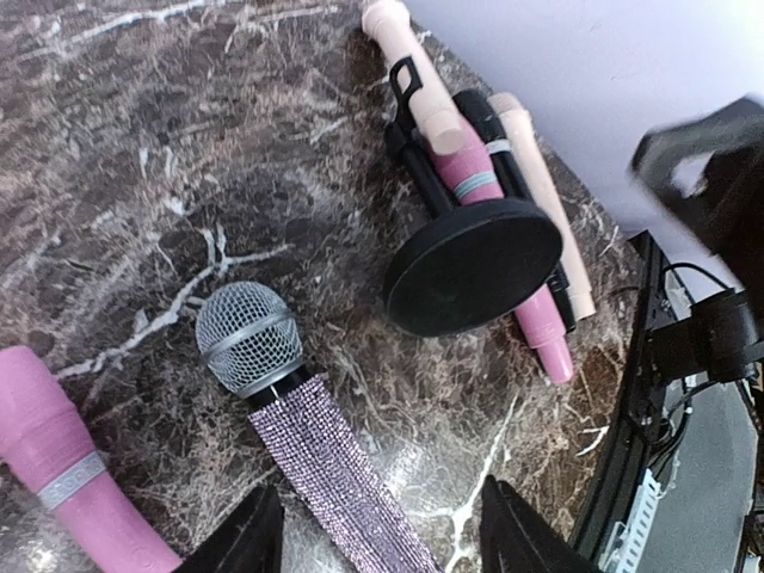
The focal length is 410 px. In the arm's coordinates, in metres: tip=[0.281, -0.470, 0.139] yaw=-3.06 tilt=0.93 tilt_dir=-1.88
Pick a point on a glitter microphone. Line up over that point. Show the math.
Glitter microphone: at (247, 339)
Where the gripper would land: (273, 479)
Offset right in the image ≈ -0.024 m
Offset up in the image ≈ 0.063 m
Image right, in the arm's axes = (cos(yaw), sin(yaw)) = (cos(-3.06), sin(-3.06)) = (-0.997, -0.082)
Image up, in the arm's axes = (-sin(yaw), cos(yaw)) = (0.082, -0.997)
Move = offset right × image right + offset up × image up = -0.024 × (-0.997, -0.082) + 0.063 × (0.082, -0.997) = (0.029, -0.061) m
New position = tip + move = (0.281, -0.470) + (0.029, -0.061) = (0.310, -0.531) m
Distance to move = √(0.029² + (-0.061)²) = 0.068 m
Lined up already (within 0.02 m)? 0.068 ≥ 0.02, so no
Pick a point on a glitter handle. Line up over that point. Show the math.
Glitter handle: at (308, 438)
Where the gripper would land: (273, 479)
Offset right in the image ≈ 0.008 m
Offset up in the image ≈ 0.022 m
Image right, in the arm's axes = (cos(yaw), sin(yaw)) = (cos(-3.06), sin(-3.06)) = (-0.997, -0.082)
Image up, in the arm's axes = (-sin(yaw), cos(yaw)) = (0.082, -0.997)
Move = offset right × image right + offset up × image up = 0.008 × (-0.997, -0.082) + 0.022 × (0.082, -0.997) = (-0.006, -0.023) m
New position = tip + move = (0.281, -0.470) + (-0.006, -0.023) = (0.275, -0.493) m
Distance to move = √((-0.006)² + (-0.023)²) = 0.024 m
Lined up already (within 0.02 m)? 0.024 ≥ 0.02, so no
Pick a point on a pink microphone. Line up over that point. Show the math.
Pink microphone: at (45, 442)
Where the gripper would land: (273, 479)
Offset right in the image ≈ -0.110 m
Offset up in the image ≈ 0.006 m
Image right, in the arm's axes = (cos(yaw), sin(yaw)) = (cos(-3.06), sin(-3.06)) = (-0.997, -0.082)
Image up, in the arm's axes = (-sin(yaw), cos(yaw)) = (0.082, -0.997)
Move = offset right × image right + offset up × image up = -0.110 × (-0.997, -0.082) + 0.006 × (0.082, -0.997) = (0.110, 0.003) m
New position = tip + move = (0.281, -0.470) + (0.110, 0.003) = (0.391, -0.467) m
Distance to move = √(0.110² + 0.003²) = 0.110 m
Lined up already (within 0.02 m)? 0.110 ≥ 0.02, so no
